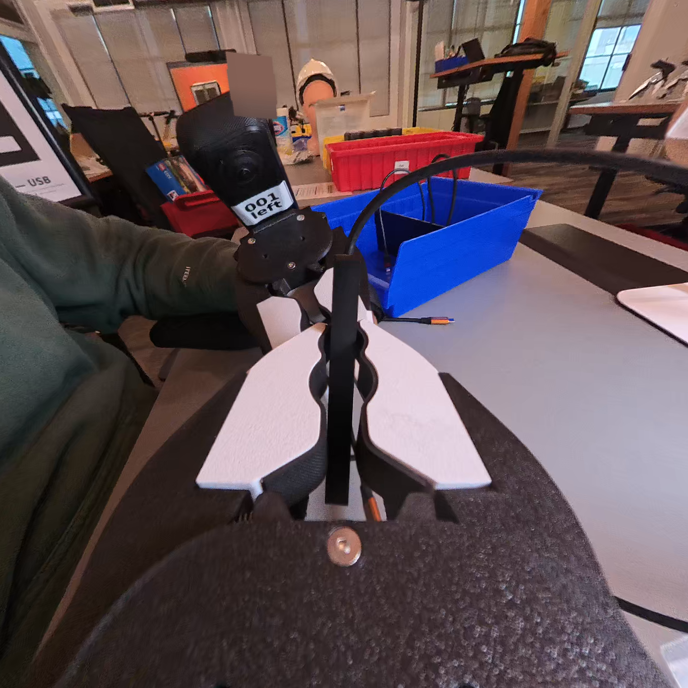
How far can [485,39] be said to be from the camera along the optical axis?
4.95 m

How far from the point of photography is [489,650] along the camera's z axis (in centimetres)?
3.9

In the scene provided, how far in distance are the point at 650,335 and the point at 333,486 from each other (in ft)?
1.27

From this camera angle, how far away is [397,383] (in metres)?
0.09

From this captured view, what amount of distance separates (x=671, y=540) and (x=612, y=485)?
3.5 cm

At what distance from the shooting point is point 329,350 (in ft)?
0.41

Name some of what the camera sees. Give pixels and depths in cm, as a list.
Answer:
- red bin (402, 156): 79.2 cm
- blue bin (465, 242): 36.6 cm
- grey table (540, 372): 28.1 cm
- black usb hub (340, 391): 12.0 cm

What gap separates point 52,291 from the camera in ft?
0.98

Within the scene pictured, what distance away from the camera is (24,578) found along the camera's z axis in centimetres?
18.4

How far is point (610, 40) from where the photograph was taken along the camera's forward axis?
4187 millimetres

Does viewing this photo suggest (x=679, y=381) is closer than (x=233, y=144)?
No

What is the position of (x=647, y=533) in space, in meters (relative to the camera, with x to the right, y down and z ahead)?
(0.184, 0.115, 0.175)

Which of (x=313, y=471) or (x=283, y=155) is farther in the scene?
(x=283, y=155)

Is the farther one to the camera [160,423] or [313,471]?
[160,423]

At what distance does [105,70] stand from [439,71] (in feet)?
17.99

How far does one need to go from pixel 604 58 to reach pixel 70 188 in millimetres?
6996

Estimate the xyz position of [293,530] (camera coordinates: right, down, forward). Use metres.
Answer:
(-0.009, 0.033, 0.052)

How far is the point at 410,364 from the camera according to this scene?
9.9cm
